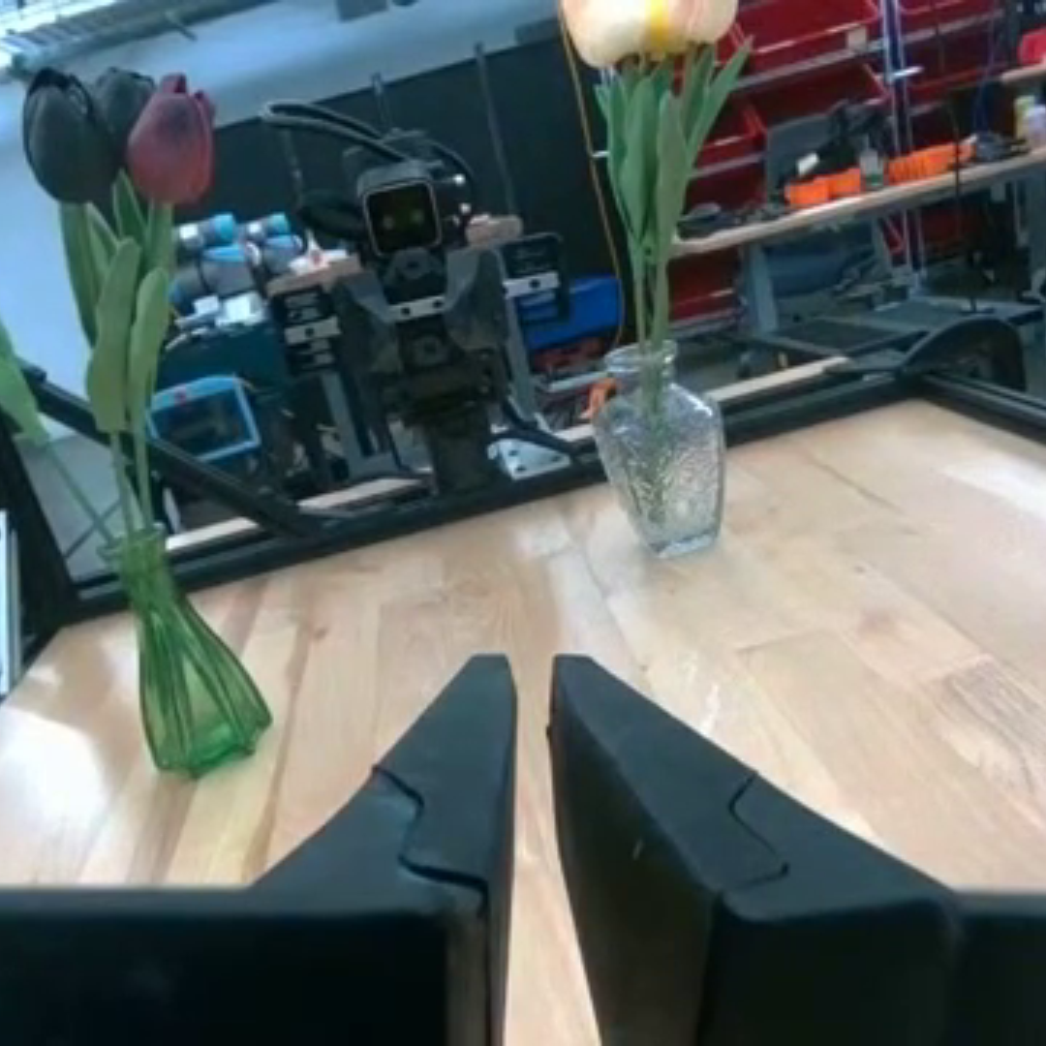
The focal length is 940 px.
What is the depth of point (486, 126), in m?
3.694
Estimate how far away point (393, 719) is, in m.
0.494
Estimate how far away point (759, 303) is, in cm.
341.1
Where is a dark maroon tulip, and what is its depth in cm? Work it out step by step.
Pixel: (172, 135)
Opposite edges: (169, 76), (169, 201)
Size in pixels = 201 - 76 = 125 px
Real size ≈ 4.8 cm
Depth = focal length × real size / size in pixels = 940 × 4.8 / 125 = 36.1 cm
